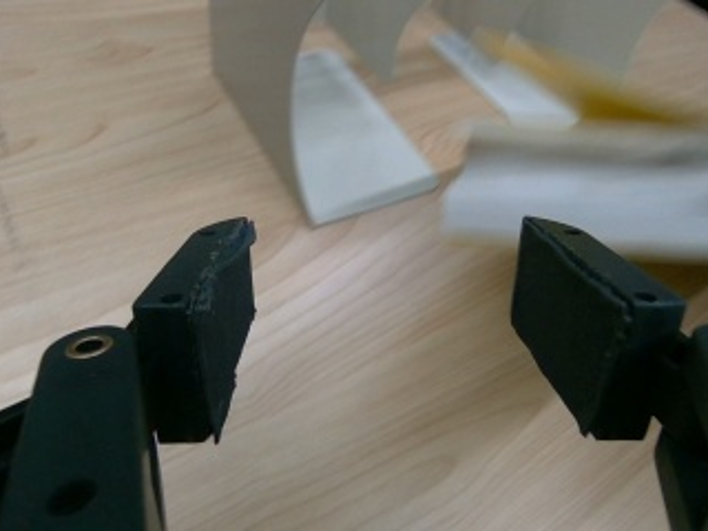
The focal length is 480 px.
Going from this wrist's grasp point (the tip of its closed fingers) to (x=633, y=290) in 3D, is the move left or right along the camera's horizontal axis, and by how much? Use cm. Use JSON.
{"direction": "right", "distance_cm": 4.0}

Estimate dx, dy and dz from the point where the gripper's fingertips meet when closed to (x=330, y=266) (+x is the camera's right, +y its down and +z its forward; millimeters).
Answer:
(-15, 5, 118)

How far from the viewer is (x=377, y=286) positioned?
0.736 feet

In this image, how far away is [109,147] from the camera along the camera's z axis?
0.794ft

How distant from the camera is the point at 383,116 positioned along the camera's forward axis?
11.78 inches

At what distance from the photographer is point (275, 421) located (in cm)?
18.1

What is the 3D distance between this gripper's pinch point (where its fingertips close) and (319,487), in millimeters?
106

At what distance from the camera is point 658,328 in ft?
0.238

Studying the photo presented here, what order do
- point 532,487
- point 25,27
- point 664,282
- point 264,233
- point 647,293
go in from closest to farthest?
point 647,293 < point 532,487 < point 264,233 < point 664,282 < point 25,27

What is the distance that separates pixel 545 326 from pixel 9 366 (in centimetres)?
18.3

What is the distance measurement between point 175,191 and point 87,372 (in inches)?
7.22

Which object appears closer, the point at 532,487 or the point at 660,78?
the point at 532,487

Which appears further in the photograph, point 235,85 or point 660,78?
point 660,78

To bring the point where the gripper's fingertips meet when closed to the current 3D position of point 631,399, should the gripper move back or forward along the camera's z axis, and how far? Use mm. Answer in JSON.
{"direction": "back", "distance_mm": 30}

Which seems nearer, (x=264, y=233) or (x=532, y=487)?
(x=532, y=487)

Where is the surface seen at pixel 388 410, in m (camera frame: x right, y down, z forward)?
(0.014, 0.058, 0.192)

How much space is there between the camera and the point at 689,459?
6.8 cm

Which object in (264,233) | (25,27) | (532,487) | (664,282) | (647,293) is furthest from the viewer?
(25,27)

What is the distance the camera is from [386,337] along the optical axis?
0.210 metres

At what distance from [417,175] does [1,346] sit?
20.9 centimetres

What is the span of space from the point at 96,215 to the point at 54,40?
0.461 ft

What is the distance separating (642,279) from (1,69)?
0.320m

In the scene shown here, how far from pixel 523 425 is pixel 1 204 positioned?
0.246 m

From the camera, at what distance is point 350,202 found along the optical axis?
251 millimetres

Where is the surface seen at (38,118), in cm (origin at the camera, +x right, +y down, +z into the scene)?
(-16.2, -7.6, 24.4)

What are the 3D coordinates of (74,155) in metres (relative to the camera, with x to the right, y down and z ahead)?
(-0.138, -0.054, 0.235)

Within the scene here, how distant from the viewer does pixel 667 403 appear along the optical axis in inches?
2.89
